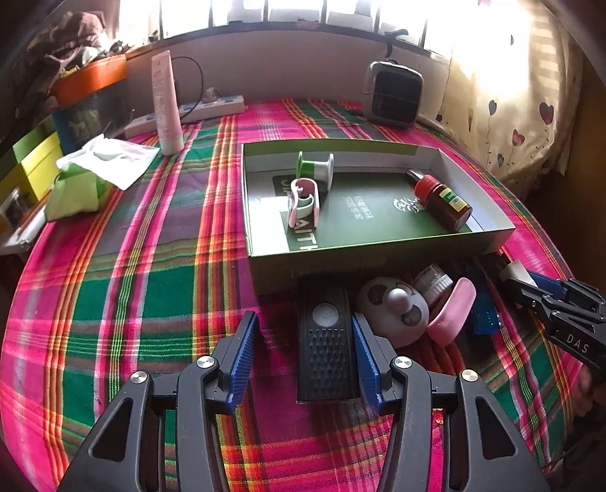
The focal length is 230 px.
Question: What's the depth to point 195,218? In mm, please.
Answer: Approx. 178mm.

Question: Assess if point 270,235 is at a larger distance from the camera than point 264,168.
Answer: No.

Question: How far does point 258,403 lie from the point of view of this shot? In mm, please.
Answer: Approx. 98mm.

